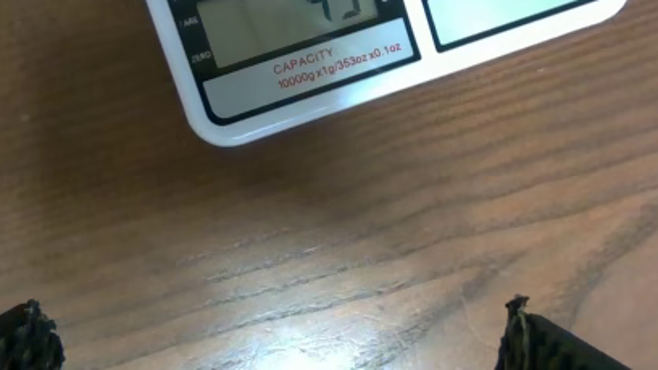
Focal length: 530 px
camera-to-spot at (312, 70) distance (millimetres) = 154
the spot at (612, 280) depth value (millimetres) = 192
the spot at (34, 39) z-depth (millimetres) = 152
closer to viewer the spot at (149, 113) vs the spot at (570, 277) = spot at (149, 113)
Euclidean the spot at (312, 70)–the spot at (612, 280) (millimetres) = 128
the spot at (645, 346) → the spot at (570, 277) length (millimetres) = 38
